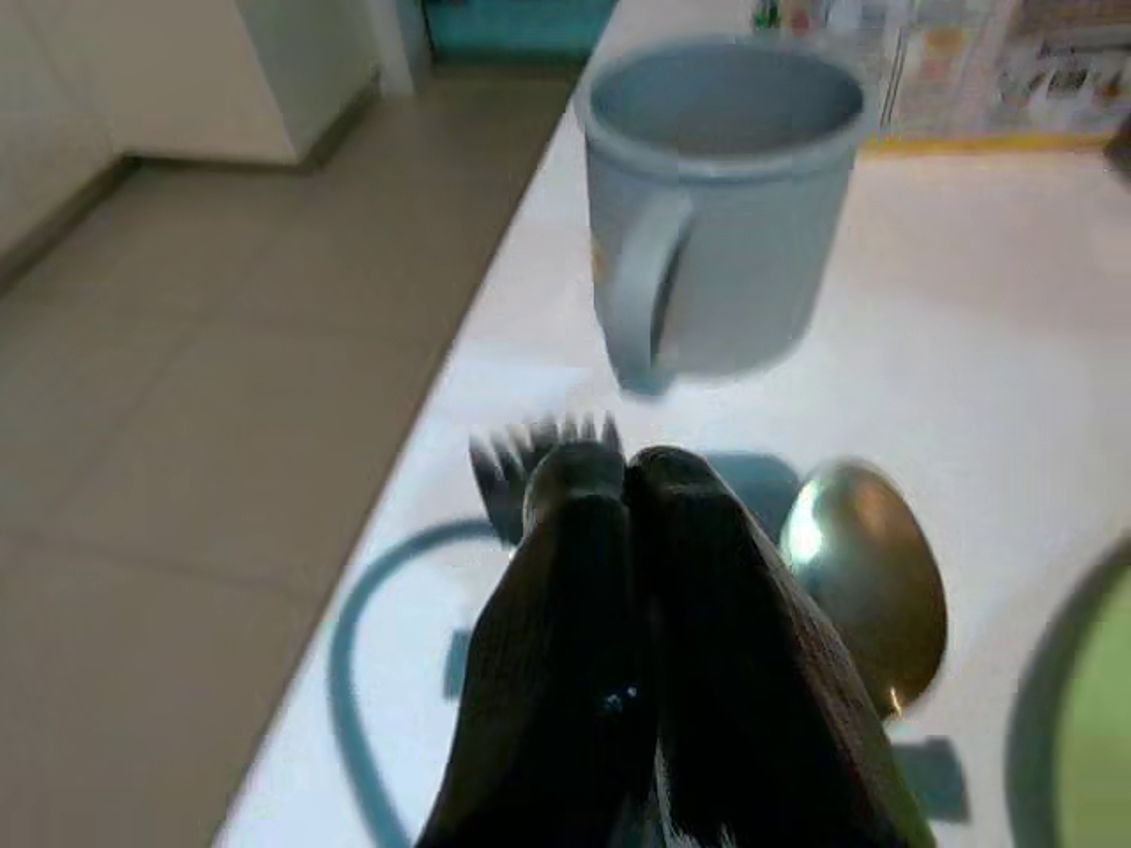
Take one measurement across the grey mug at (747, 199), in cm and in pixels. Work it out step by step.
Actual span ≈ 6.8 cm
Opposite edges: (589, 214), (845, 191)
Apparent span = √((845 − 589)² + (214 − 191)²) = 257 px
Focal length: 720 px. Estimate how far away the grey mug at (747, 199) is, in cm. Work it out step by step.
Distance from the camera = focal length × actual span ÷ apparent span = 720 × 6.8 ÷ 257 = 19.1 cm
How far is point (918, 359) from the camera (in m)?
0.238
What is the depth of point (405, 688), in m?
0.179
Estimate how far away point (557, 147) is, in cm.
34.5
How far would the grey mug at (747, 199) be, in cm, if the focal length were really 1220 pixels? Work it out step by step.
Distance from the camera = focal length × actual span ÷ apparent span = 1220 × 6.8 ÷ 257 = 32.3 cm
